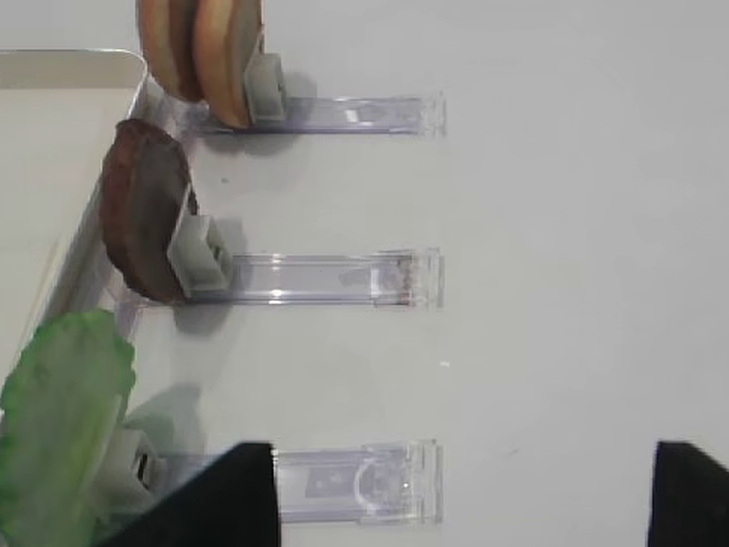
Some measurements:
Along where the gripper points, the separation between its tips and the meat patty seen at (142, 211) is 9.4 inches.
The gripper's remaining advance to be level with the standing lettuce leaf seen at (56, 436) is 5.3 inches.
Taken left-right from the claw, the meat patty seen at (142, 211) is located 5.9 inches left.
Horizontally, the standing lettuce leaf seen at (56, 436) is offset from the gripper to the left.
